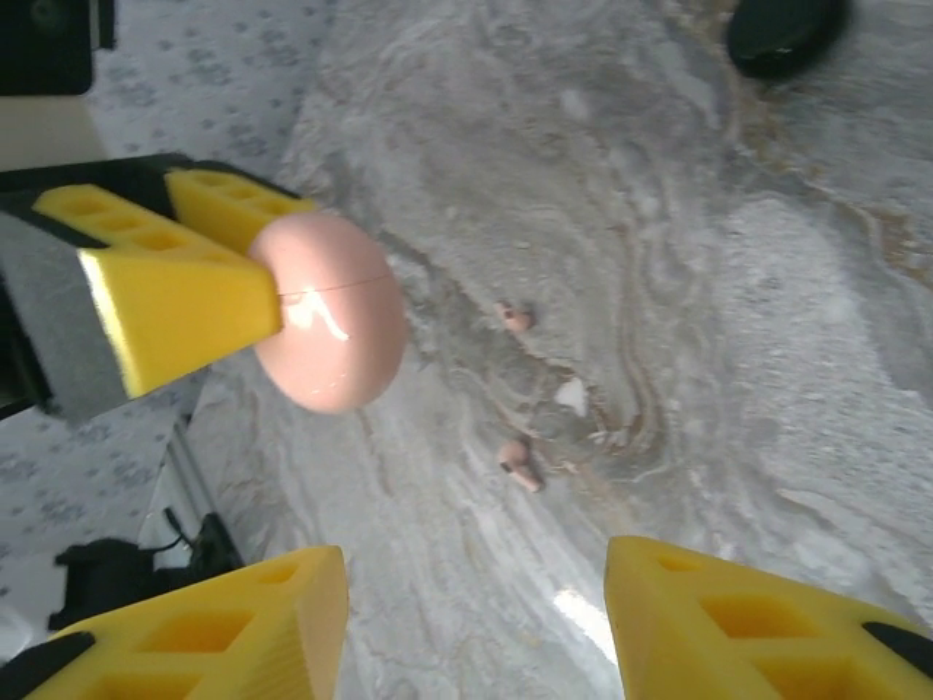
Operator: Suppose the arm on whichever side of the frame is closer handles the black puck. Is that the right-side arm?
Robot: Yes
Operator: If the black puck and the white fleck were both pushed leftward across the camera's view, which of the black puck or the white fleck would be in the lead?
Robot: The white fleck
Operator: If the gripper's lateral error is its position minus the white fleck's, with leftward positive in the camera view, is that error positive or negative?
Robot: Positive
